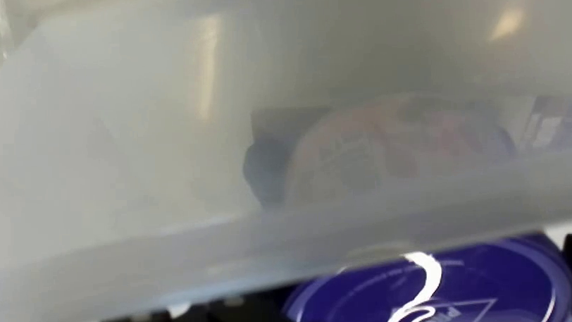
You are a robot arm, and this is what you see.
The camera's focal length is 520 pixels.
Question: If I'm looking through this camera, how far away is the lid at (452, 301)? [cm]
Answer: 14.2

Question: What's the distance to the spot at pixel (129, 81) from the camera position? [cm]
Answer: 19.8

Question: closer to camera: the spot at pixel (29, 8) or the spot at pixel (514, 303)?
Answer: spot at pixel (514, 303)

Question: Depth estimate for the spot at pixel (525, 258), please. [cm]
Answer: 13.2

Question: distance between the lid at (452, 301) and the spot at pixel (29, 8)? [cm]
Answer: 16.3

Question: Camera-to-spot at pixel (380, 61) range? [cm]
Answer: 19.4

